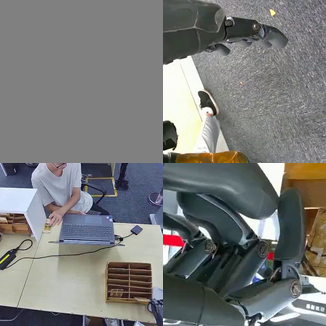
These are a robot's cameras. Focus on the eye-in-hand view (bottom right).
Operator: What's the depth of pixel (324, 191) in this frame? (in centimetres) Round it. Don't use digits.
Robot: twelve centimetres
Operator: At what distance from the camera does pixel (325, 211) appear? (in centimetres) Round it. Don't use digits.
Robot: twelve centimetres
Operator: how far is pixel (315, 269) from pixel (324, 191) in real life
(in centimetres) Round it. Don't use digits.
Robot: four centimetres
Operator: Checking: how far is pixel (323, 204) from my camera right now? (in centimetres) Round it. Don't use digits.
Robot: twelve centimetres
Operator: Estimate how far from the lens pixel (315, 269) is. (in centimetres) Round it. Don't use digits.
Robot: ten centimetres
